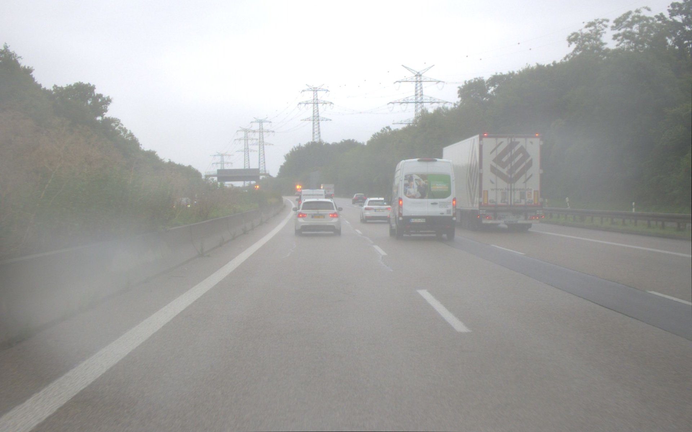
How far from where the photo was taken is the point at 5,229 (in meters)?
12.7

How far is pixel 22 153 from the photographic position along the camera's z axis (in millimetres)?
15670

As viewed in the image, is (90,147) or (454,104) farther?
(454,104)

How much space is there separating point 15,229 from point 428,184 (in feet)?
92.3

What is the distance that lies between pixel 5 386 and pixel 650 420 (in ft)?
16.4

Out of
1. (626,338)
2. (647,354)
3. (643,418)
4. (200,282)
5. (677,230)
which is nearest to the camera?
(643,418)

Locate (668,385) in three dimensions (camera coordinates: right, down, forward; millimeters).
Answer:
(2637, 1406, 10027)

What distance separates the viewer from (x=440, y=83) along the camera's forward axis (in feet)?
161

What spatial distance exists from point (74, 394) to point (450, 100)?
132 ft

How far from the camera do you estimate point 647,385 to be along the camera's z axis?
1016 cm

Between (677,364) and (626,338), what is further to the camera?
(626,338)

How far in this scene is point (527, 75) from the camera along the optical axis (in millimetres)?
48708

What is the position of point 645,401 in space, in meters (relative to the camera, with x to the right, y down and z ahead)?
(2.28, 1.43, 9.33)

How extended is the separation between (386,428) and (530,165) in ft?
136

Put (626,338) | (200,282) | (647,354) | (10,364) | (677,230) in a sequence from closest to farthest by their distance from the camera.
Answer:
1. (10,364)
2. (647,354)
3. (626,338)
4. (200,282)
5. (677,230)

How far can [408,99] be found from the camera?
48988 mm

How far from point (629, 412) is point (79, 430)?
12.6 ft

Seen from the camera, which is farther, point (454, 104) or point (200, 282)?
point (454, 104)

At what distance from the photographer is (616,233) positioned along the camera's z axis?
48.5 metres

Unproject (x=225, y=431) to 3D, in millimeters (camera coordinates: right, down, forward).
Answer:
(-773, 1425, 8033)

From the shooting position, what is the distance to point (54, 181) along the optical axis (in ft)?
59.9

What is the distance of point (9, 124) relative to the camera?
1593 cm

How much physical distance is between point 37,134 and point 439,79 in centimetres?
3397
